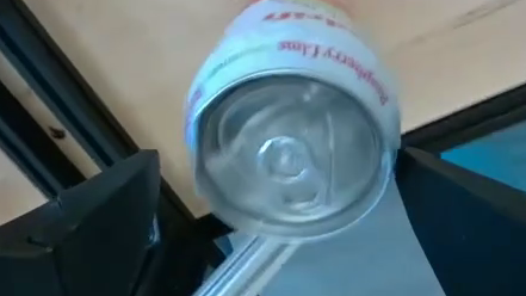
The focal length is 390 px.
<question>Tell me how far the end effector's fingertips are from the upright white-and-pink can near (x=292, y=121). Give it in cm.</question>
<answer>1.6 centimeters</answer>
